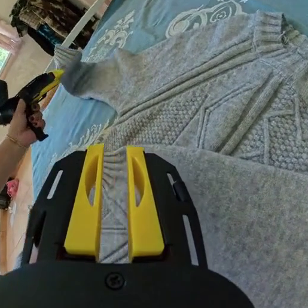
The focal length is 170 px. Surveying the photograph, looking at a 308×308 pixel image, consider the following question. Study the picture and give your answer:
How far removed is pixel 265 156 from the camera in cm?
14.3

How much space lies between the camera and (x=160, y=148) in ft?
0.696

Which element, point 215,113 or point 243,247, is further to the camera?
point 215,113

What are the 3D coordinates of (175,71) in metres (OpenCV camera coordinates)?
(0.036, -0.122, 0.239)

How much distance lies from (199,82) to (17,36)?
99.51 inches

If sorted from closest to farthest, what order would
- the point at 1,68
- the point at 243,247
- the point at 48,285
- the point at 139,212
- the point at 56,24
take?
the point at 48,285 < the point at 139,212 < the point at 243,247 < the point at 56,24 < the point at 1,68

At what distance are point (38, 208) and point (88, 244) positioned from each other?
3.0 centimetres

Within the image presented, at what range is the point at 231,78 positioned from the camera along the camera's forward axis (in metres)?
0.181

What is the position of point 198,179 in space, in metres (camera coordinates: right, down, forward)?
(0.046, 0.026, 0.171)

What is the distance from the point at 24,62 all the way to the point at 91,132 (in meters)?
2.405

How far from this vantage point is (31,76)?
1.825 m

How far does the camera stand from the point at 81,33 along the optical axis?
4.231 ft

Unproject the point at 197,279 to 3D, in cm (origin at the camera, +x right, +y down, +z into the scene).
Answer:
(1.7, 4.3, 4.9)

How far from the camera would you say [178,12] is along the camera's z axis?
0.299 metres

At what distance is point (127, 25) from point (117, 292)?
582 mm

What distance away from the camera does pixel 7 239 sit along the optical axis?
7.208 ft

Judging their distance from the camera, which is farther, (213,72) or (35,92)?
(35,92)

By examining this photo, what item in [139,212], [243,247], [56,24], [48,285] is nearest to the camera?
[48,285]

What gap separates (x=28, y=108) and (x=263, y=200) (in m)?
0.409

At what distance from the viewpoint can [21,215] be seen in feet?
6.251

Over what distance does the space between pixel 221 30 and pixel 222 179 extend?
215mm

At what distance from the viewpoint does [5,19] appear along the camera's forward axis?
3.699ft

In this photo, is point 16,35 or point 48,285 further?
point 16,35
